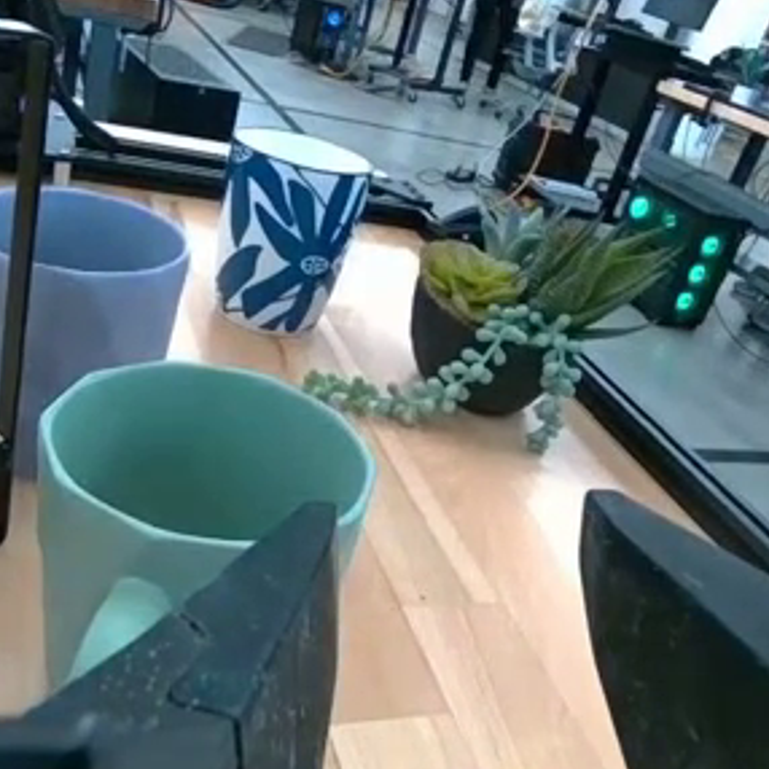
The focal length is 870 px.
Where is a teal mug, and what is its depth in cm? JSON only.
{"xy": [203, 504], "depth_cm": 27.4}
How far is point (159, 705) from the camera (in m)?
0.06
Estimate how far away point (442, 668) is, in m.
0.32
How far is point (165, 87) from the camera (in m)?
2.18
